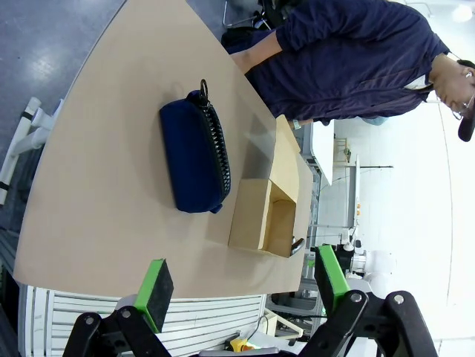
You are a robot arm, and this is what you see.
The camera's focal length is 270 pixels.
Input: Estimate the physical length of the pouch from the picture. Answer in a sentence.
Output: In the real world, the longest dimension of the pouch is about 205 millimetres.
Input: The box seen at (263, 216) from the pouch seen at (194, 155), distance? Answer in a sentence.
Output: Between the box and the pouch, the distance is 267 millimetres.
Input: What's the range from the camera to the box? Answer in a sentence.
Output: From where the picture was taken, the box is about 650 millimetres away.
